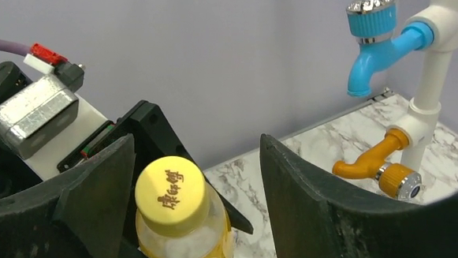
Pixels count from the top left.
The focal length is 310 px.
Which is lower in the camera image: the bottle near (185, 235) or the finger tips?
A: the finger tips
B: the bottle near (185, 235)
B
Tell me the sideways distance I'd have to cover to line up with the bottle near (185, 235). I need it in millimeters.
left by 4 mm
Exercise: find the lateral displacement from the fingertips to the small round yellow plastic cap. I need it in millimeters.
left by 9 mm
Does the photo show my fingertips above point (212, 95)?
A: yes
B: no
B
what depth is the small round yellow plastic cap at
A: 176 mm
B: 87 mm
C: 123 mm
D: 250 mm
C
